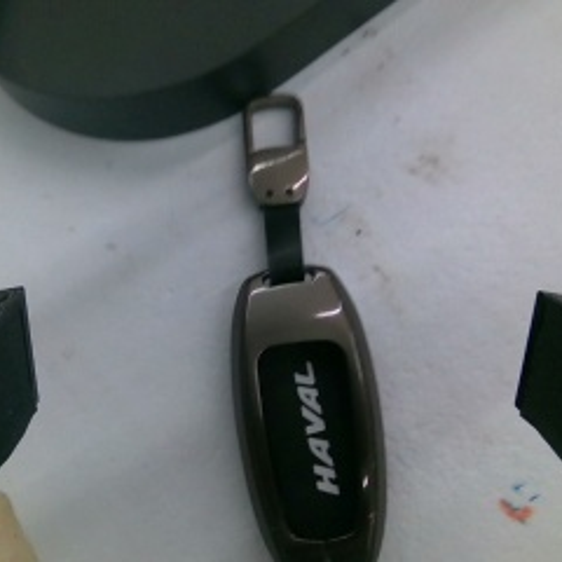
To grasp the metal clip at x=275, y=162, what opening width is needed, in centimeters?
2.0 cm
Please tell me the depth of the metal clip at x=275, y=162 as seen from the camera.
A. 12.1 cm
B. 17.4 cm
B.
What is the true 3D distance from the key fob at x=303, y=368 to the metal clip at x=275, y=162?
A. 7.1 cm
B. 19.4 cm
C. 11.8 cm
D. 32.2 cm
A.
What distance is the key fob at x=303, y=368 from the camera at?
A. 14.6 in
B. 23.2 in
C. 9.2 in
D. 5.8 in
D.
